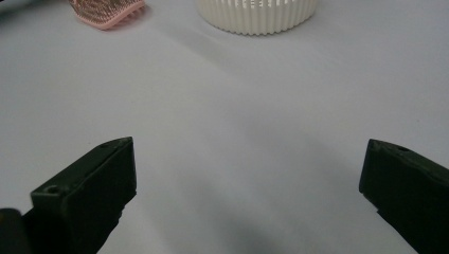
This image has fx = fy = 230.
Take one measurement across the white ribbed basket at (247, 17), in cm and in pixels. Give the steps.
Physical span: about 11.4 cm
Edges: (203, 17), (308, 17)
Apparent span = 308 - 203 = 105 px
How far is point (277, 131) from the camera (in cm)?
16.9
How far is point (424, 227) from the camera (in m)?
0.066
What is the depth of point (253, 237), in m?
0.129
